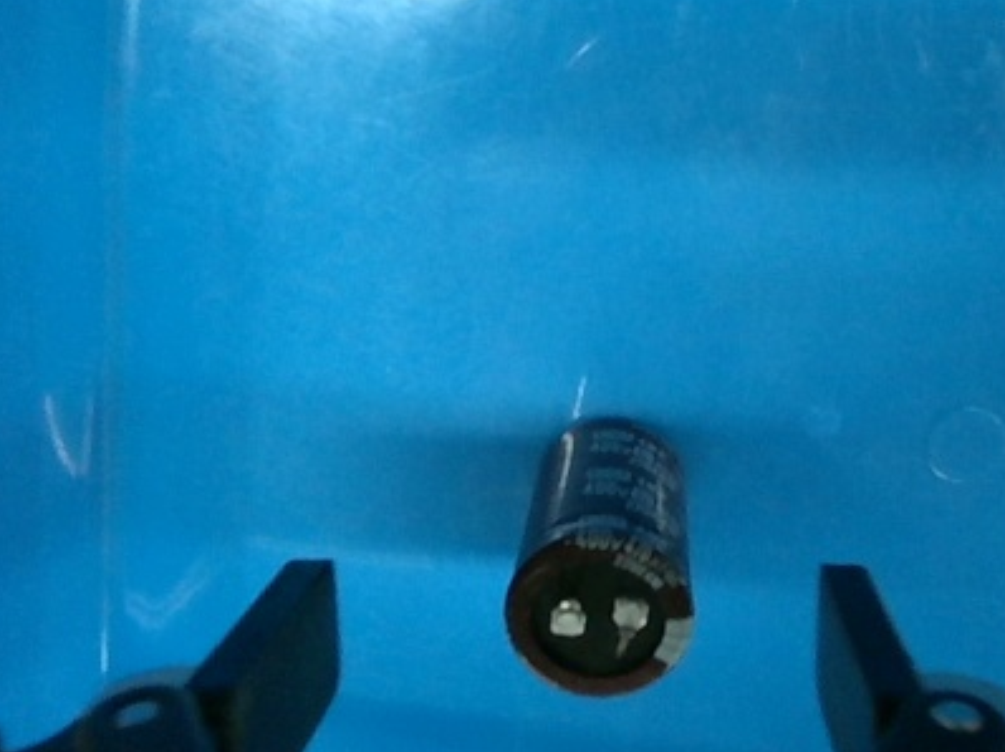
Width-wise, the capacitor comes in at 28 mm.
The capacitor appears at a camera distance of 154 mm.
